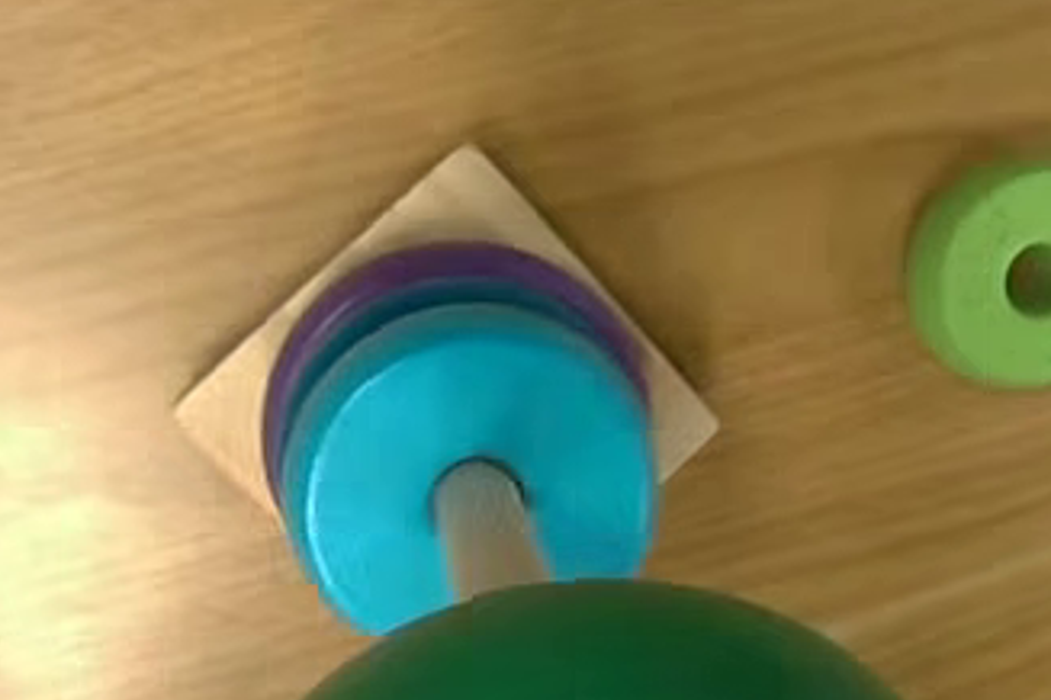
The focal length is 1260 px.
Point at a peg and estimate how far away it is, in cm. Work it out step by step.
Pixel: (490, 528)
Edge pixels: (441, 536), (528, 516)
Span in pixels = √((528 − 441)² + (536 − 516)²) = 89 px
Real span ≈ 1.3 cm
Depth = focal length × real span / span in pixels = 1260 × 1.3 / 89 = 18.4 cm
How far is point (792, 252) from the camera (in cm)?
29.2
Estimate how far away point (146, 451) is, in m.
0.276
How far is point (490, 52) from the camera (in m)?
0.271
